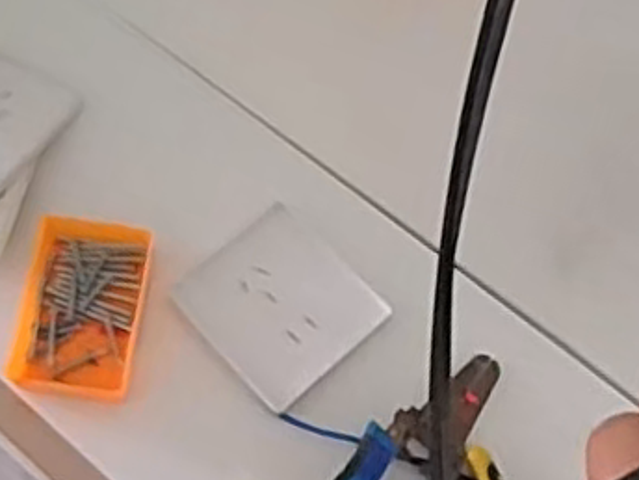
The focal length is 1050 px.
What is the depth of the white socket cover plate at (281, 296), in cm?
57.2
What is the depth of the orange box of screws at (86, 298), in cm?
56.7
